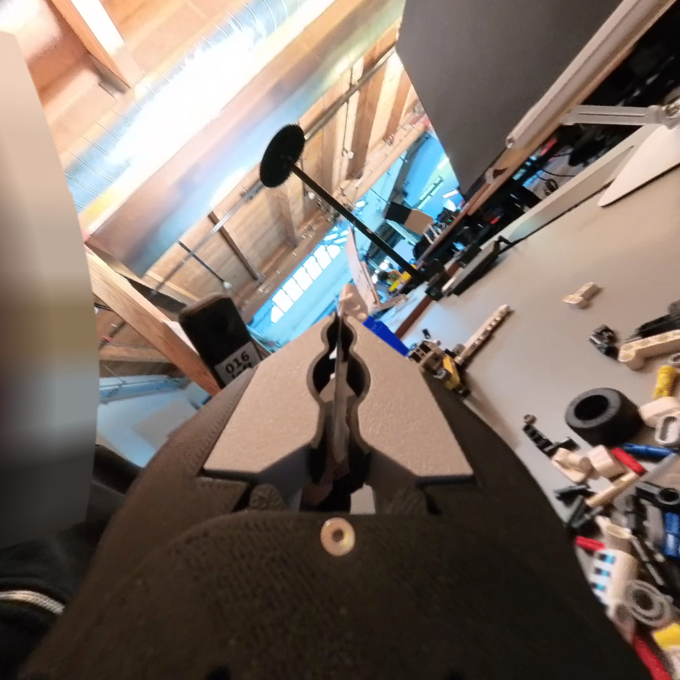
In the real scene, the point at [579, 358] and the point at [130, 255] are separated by 10.0 ft, point to point.
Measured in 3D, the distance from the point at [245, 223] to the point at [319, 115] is 6.5 ft.
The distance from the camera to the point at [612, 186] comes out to 1.2 ft.
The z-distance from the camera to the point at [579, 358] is 0.7 ft.
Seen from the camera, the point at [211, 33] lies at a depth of 6.0 ft.
